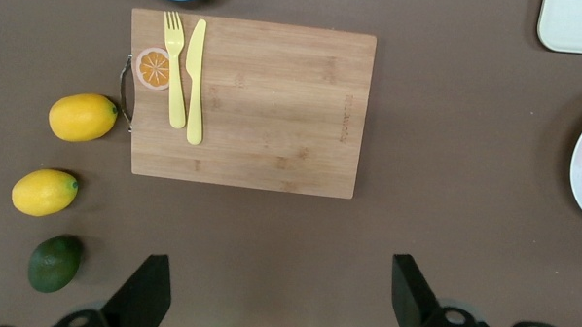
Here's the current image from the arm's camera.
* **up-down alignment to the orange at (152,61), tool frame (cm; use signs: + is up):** 11.0
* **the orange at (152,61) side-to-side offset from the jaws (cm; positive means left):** 19.9
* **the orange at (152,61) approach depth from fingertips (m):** 0.358
